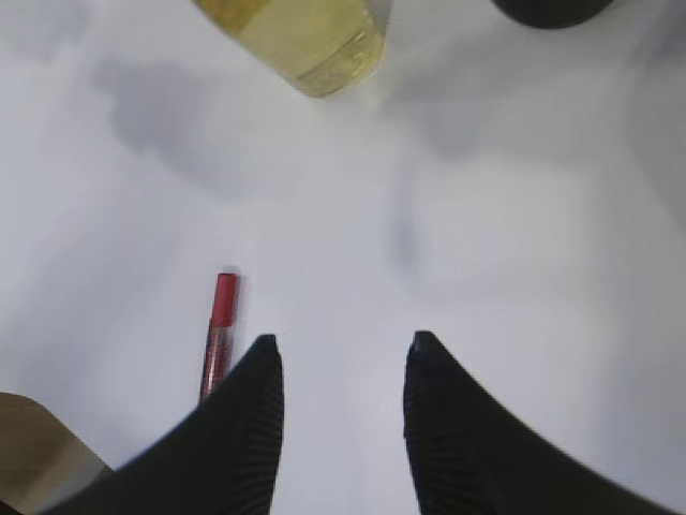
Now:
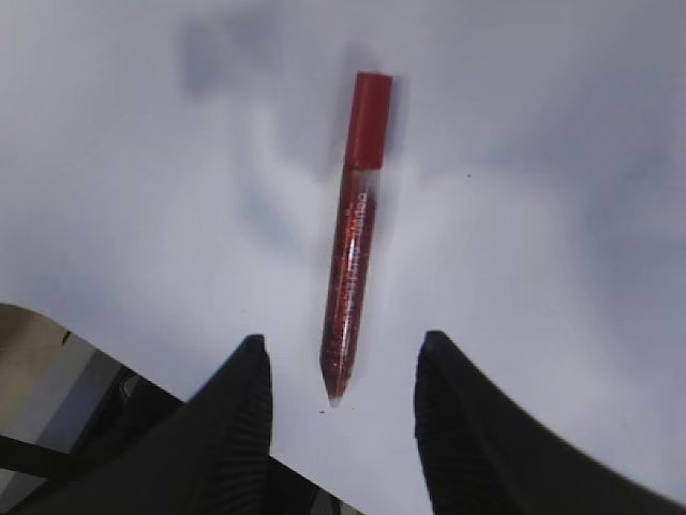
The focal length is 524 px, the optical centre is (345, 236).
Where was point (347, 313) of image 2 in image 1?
hidden
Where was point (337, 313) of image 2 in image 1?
hidden
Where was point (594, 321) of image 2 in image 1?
[362, 437]
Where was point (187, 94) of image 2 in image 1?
[137, 281]
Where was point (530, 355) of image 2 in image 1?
[325, 459]
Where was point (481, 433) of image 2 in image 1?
on the gripper
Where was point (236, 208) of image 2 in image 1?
[156, 348]
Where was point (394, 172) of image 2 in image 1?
[244, 331]
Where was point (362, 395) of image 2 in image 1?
hidden
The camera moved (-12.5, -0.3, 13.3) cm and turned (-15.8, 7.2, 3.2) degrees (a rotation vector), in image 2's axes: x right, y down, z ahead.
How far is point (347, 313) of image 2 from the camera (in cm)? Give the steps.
Same point in image 1: hidden, so can't triangulate
Depth by eye ≈ 20.4 cm
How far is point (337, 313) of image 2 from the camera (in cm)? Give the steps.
Same point in image 1: hidden, so can't triangulate
Depth by eye ≈ 20.4 cm
